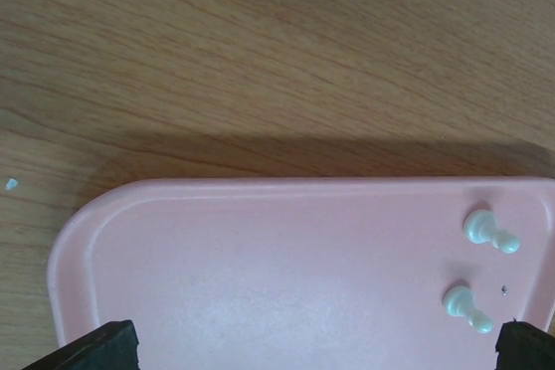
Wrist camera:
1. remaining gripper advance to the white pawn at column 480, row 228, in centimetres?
It's 8.1 cm.
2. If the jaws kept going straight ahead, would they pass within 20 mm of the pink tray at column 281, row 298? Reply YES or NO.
NO
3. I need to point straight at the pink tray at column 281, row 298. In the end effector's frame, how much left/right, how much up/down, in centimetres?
The gripper should go 1.5 cm left and 3.2 cm down.
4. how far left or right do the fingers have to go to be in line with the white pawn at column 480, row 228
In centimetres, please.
7.3 cm right, roughly.
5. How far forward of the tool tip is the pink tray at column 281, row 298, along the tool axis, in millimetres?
The pink tray at column 281, row 298: 58 mm.
